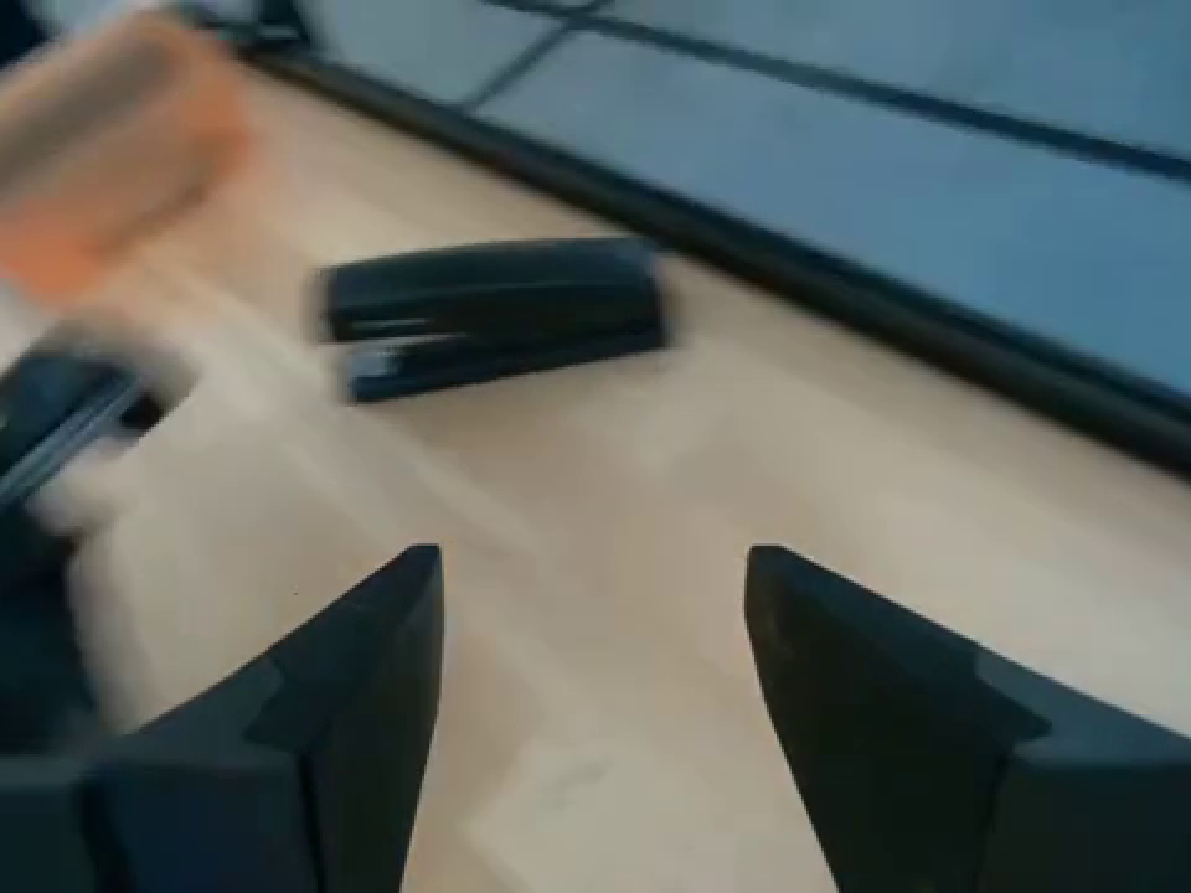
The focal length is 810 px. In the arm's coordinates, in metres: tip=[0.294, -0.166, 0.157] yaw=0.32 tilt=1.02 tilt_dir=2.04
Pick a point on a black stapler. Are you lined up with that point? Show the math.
Black stapler: pixel (472, 313)
Going straight down, the gripper lands at: (704, 836)
Offset right in the image ≈ -0.067 m
Offset up in the image ≈ 0.193 m
Image right, in the arm's axes = (cos(yaw), sin(yaw)) = (cos(0.32), sin(0.32)) = (0.949, 0.315)
Image up, in the arm's axes = (-sin(yaw), cos(yaw)) = (-0.315, 0.949)
Move = offset right × image right + offset up × image up = -0.067 × (0.949, 0.315) + 0.193 × (-0.315, 0.949) = (-0.124, 0.162) m
Goal = tip + move = (0.294, -0.166) + (-0.124, 0.162) = (0.170, -0.004) m
Distance to move = √((-0.124)² + 0.162²) = 0.204 m
Lined up (within 0.02 m)? 0.204 ≥ 0.02, so no
